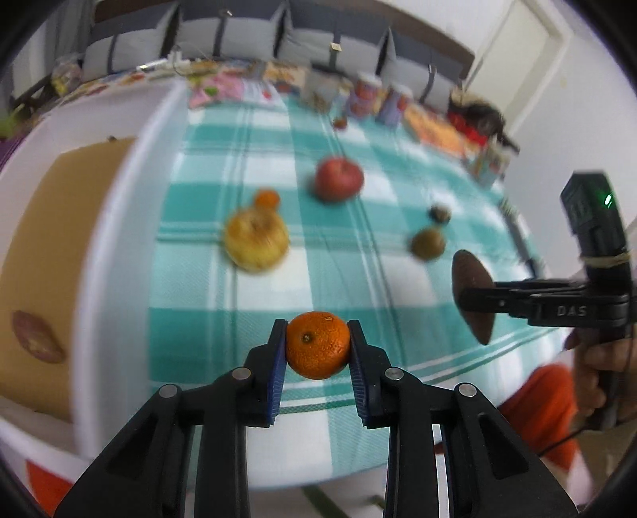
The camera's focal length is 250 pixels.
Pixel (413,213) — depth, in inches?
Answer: 15.0
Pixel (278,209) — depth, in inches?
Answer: 12.0
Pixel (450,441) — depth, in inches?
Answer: 2.0
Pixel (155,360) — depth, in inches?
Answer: 6.9
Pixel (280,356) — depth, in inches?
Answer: 3.7
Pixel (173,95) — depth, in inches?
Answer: 9.3
